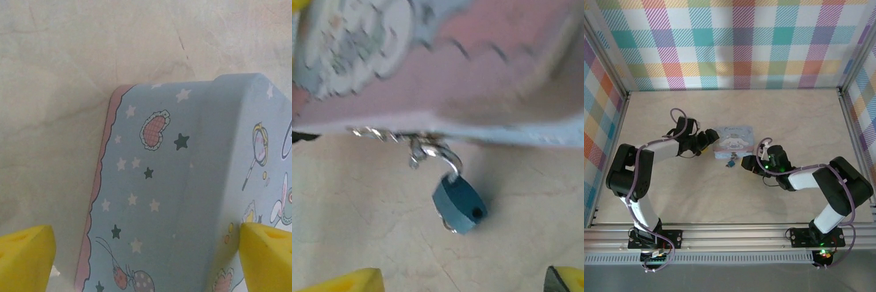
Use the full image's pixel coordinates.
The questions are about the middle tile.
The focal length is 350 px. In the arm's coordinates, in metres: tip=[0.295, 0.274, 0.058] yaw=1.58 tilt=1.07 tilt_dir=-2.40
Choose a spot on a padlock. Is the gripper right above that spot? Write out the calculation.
Padlock: at (459, 203)
Where the gripper would land: (570, 274)
Offset right in the image ≈ -0.040 m
Offset up in the image ≈ 0.027 m
Image right, in the arm's axes = (cos(yaw), sin(yaw)) = (cos(1.58), sin(1.58)) = (-0.009, 1.000)
Image up, in the arm's axes = (-sin(yaw), cos(yaw)) = (-1.000, -0.009)
Move = offset right × image right + offset up × image up = -0.040 × (-0.009, 1.000) + 0.027 × (-1.000, -0.009) = (-0.027, -0.040) m
New position = tip + move = (0.295, 0.274) + (-0.027, -0.040) = (0.268, 0.234) m
Length of the move = √((-0.027)² + (-0.040)²) = 0.048 m
Lined up (within 0.02 m)? 0.048 ≥ 0.02, so no
